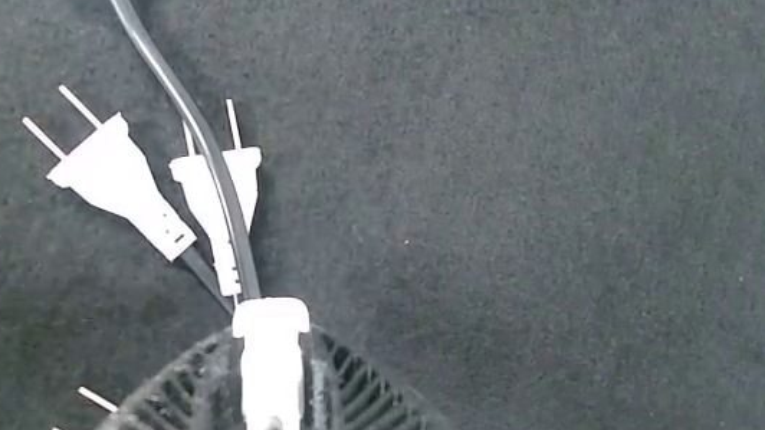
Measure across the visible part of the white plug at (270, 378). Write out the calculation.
Real size ~ 1.1 cm
Opposite edges: (242, 378), (302, 378)
Size in the image = 302 - 242 = 60 px
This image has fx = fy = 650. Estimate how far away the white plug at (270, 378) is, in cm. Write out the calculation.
Distance = focal length * real size / size in the image = 650 * 1.1 / 60 = 11.9 cm
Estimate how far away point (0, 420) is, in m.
0.174
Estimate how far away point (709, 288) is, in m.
0.200
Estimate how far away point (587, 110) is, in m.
0.197
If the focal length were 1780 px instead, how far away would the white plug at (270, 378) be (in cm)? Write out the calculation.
Distance = focal length * real size / size in the image = 1780 * 1.1 / 60 = 32.6 cm
